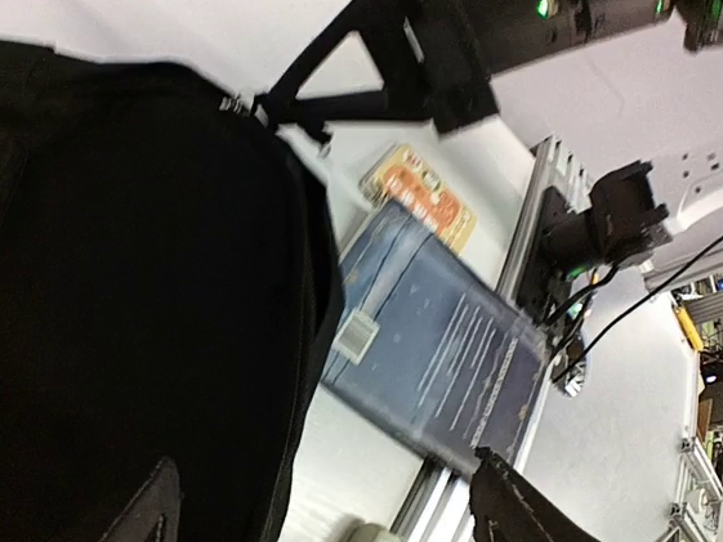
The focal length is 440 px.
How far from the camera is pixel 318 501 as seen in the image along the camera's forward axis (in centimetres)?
26.3

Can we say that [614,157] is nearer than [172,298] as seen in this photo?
No

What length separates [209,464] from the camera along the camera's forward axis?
0.202 meters

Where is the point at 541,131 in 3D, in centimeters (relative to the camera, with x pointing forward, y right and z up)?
(55.1, 25.1, 18.9)

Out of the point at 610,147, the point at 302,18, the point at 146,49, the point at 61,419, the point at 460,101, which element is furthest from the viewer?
the point at 610,147

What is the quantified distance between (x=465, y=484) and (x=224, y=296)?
0.239 m

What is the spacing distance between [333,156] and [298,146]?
3.2 centimetres

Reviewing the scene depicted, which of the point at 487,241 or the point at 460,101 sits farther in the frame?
the point at 487,241

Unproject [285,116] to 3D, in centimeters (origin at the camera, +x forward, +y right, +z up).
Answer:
(20.0, -3.6, 7.4)

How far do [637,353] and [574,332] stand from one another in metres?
0.198

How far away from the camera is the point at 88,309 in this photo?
0.199 metres

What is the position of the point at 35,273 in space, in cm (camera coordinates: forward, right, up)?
(18.9, -17.3, -0.3)

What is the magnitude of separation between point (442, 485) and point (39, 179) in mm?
345

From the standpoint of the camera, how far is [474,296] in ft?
1.153

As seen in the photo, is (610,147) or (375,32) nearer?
(375,32)

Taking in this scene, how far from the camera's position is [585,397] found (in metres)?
0.437

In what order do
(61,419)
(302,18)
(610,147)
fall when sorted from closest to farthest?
(61,419)
(302,18)
(610,147)

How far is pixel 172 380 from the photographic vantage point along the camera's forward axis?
20.8 centimetres

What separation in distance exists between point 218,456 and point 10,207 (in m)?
0.181

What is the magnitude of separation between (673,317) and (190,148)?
82.0 cm

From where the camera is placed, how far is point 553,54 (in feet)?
0.544

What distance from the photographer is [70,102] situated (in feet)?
0.695

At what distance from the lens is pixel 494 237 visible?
1.453ft
